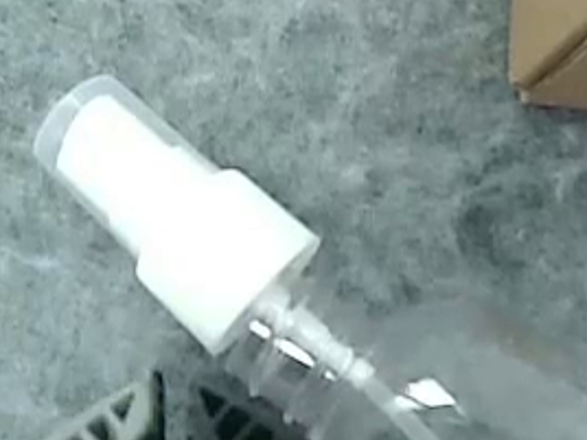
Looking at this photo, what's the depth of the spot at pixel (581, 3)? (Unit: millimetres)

142 millimetres.

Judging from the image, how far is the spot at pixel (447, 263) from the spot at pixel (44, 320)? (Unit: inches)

2.4 inches.

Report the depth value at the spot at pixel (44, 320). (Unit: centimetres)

14.1 centimetres.

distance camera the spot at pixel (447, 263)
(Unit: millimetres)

154 millimetres.

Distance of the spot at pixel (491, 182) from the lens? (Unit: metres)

0.159 metres.

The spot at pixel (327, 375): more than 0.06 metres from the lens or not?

Yes.

